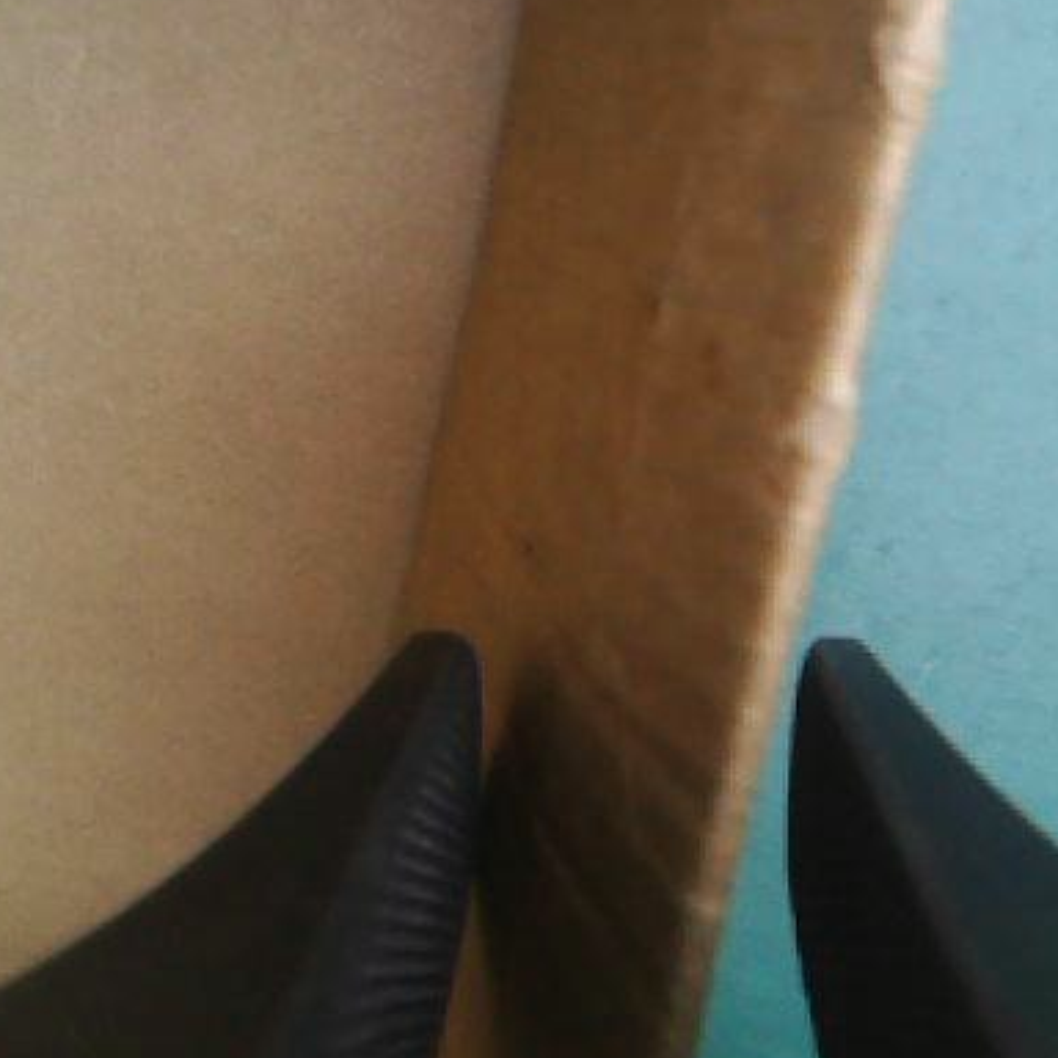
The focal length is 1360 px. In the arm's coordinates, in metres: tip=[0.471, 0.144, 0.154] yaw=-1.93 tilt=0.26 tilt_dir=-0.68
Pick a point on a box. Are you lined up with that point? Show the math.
Box: pixel (315, 213)
Going straight down, the gripper lands at: (637, 734)
Gap right in the image: about -0.037 m
Gap up in the image: about 0.046 m
Image right, in the arm's axes = (cos(yaw), sin(yaw)) = (cos(-1.93), sin(-1.93)) = (-0.352, -0.936)
Image up, in the arm's axes = (-sin(yaw), cos(yaw)) = (0.936, -0.352)
Move = gap right * image right + gap up * image up = -0.037 * (-0.352, -0.936) + 0.046 * (0.936, -0.352) = (0.056, 0.018) m
Target = tip + move = (0.471, 0.144) + (0.056, 0.018) = (0.527, 0.162) m
Distance to move = sqrt(0.056^2 + 0.018^2) = 0.059 m
Lined up (within 0.02 m)? 0.059 >= 0.02, so no
